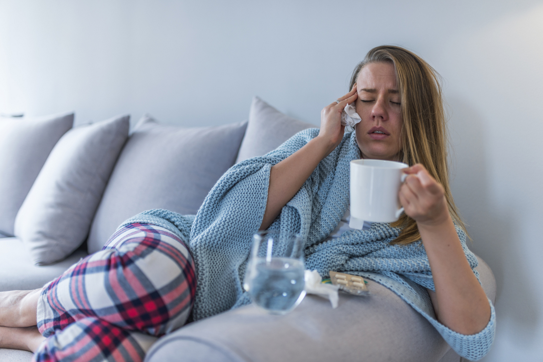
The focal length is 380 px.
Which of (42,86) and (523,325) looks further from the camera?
(42,86)

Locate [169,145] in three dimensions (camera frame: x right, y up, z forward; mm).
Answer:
(-398, 137, 1463)

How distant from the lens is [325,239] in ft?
3.34

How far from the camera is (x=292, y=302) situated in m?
0.58

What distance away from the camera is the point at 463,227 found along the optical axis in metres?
1.09

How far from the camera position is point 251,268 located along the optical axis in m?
0.55

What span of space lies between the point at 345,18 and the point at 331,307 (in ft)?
3.72

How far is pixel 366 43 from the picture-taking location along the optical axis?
137 cm

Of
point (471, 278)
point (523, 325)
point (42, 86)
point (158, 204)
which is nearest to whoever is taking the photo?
point (471, 278)

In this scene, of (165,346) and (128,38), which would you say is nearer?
(165,346)

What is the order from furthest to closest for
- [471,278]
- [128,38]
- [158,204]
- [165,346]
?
[128,38]
[158,204]
[471,278]
[165,346]

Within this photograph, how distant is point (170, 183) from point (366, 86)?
772 millimetres

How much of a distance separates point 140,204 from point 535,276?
128 cm

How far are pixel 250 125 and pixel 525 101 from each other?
34.6 inches

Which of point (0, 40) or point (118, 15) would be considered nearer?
point (118, 15)

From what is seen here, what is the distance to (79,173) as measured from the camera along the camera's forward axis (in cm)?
152

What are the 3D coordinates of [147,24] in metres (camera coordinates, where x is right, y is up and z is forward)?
(-0.66, 0.83, 1.99)

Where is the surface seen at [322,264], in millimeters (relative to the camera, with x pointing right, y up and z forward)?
(121, -200, 901)

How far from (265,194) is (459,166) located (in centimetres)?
69

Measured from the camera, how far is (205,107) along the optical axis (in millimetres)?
1836

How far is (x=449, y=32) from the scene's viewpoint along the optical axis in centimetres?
119

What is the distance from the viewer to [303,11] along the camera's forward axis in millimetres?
1515

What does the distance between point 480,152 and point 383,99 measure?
16.1 inches
